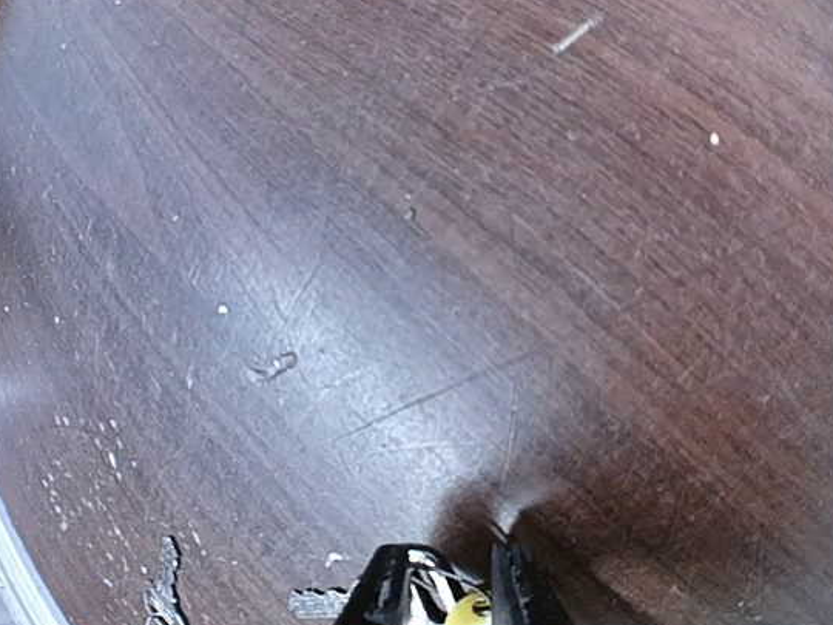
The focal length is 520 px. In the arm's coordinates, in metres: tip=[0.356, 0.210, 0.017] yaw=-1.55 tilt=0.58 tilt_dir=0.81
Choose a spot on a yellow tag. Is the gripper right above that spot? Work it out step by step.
Yellow tag: pixel (468, 622)
Spot straight below the gripper: (464, 551)
Error right in the picture ~ 0.004 m
Error up in the picture ~ -0.012 m
Picture right, in the arm's axes = (cos(yaw), sin(yaw)) = (cos(-1.55), sin(-1.55)) = (0.021, -1.000)
Picture up, in the arm's axes = (-sin(yaw), cos(yaw)) = (1.000, 0.021)
Move = error right * picture right + error up * picture up = 0.004 * (0.021, -1.000) + (-0.012) * (1.000, 0.021) = (-0.012, -0.004) m
New position = tip + move = (0.356, 0.210) + (-0.012, -0.004) = (0.344, 0.206) m
Distance to move = sqrt((-0.012)**2 + (-0.004)**2) = 0.013 m
Lined up (within 0.02 m)? 0.013 < 0.02, so yes
